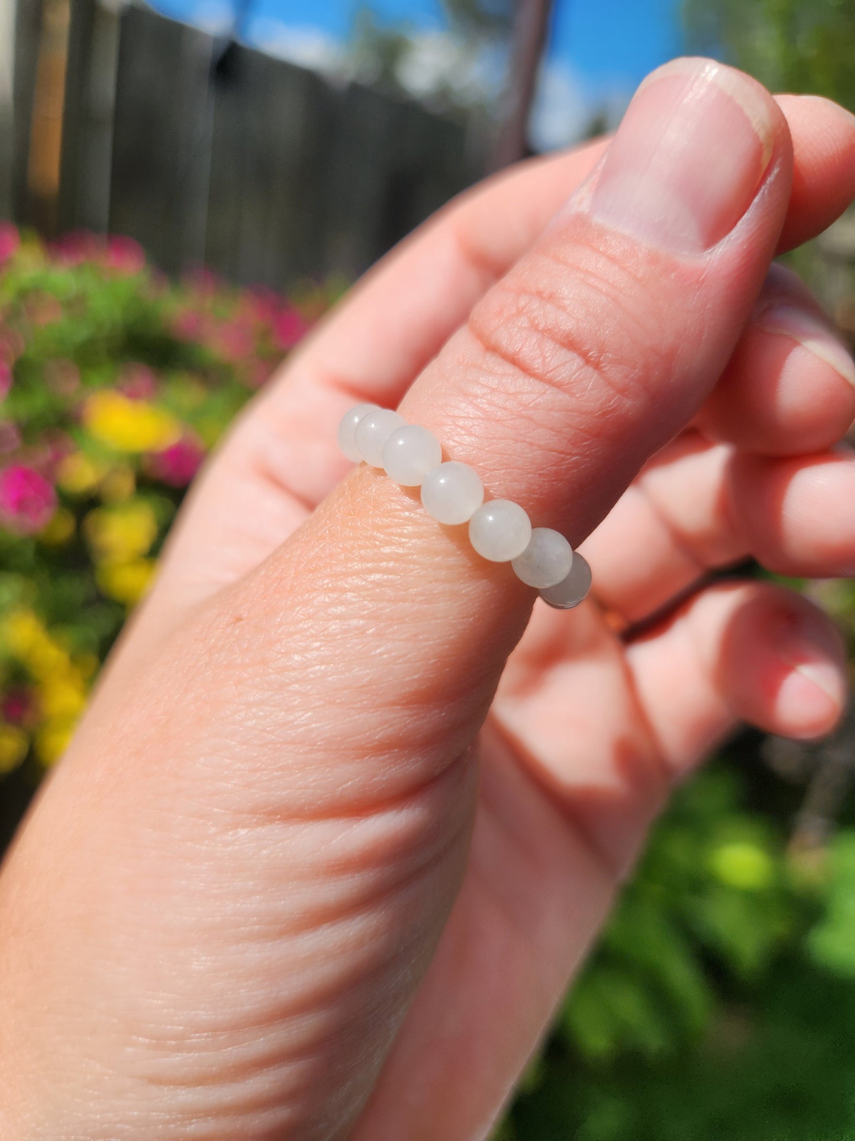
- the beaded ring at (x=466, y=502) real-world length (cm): 2.4
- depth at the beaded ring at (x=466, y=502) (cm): 8.5
